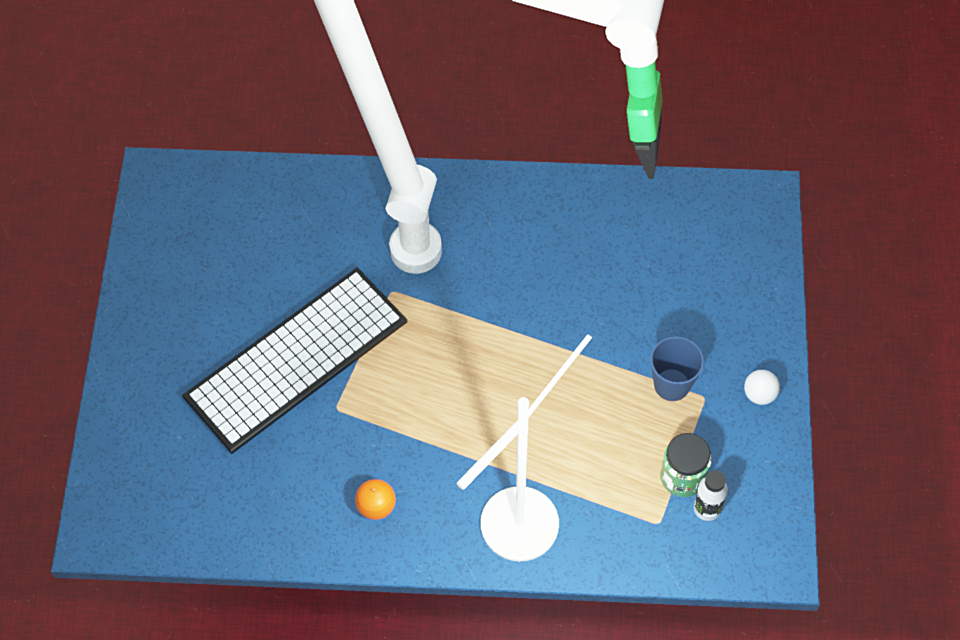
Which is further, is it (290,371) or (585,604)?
(585,604)

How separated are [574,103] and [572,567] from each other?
1.44m

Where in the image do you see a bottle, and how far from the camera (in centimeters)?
(710, 496), 255.5 centimeters

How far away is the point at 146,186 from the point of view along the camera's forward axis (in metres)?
2.93

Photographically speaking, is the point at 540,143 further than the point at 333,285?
Yes

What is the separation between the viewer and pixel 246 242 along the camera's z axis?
287.1cm

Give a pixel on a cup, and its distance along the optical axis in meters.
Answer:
(675, 367), 2.741 meters

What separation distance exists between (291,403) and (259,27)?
1.41 metres

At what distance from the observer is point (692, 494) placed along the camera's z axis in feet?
8.65

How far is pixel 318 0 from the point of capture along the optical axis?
227.6 centimetres

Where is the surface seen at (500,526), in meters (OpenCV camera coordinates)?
(0.031, 0.315, 2.613)

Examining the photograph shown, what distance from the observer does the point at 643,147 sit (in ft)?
7.82

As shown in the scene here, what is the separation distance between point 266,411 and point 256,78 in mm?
1294

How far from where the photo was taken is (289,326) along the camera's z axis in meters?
2.77

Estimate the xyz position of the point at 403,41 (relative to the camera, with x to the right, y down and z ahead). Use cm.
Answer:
(-17.2, -62.4, 384.2)

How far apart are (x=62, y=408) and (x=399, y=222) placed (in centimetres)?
102.5

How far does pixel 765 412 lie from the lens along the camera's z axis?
2714 millimetres

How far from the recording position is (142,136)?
3727 millimetres

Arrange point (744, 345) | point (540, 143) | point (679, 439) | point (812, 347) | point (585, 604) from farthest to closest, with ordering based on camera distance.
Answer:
point (540, 143), point (812, 347), point (585, 604), point (744, 345), point (679, 439)
